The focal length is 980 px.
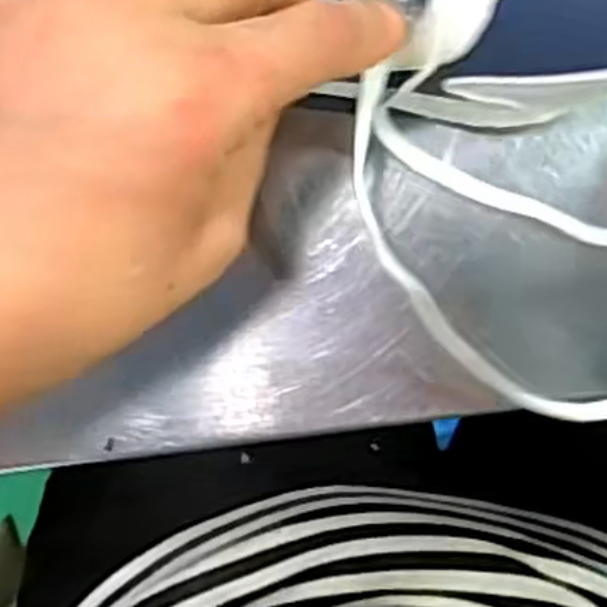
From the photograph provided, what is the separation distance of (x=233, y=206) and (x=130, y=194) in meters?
0.037

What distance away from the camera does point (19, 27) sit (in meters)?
0.187

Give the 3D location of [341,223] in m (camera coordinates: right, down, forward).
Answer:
(0.012, -0.027, 0.323)

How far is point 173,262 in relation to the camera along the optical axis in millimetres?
202

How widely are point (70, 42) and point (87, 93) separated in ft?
0.038

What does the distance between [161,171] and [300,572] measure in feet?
0.758

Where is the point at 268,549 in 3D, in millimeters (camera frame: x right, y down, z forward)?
(-15, 93, 388)

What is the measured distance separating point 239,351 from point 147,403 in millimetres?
35

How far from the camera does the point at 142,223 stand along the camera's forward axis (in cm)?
18.8

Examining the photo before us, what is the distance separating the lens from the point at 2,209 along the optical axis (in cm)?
18.7

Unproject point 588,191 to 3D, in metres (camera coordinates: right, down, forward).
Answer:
(0.088, -0.036, 0.316)

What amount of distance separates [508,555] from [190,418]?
13.0cm

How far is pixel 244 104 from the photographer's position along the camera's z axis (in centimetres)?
18.7

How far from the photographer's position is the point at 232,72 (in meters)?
0.183

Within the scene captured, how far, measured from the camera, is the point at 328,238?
0.324m

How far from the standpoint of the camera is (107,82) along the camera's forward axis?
0.178 meters

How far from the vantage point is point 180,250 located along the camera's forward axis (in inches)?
7.97
